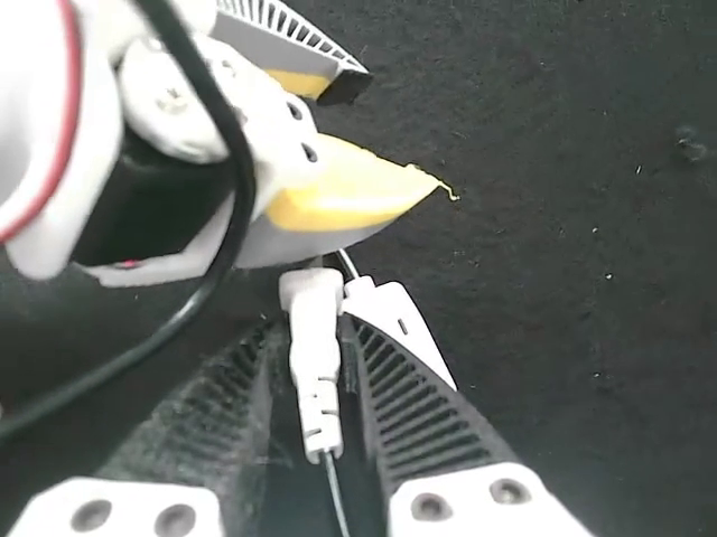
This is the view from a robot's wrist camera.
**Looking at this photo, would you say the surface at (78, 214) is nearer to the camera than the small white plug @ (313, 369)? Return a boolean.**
True

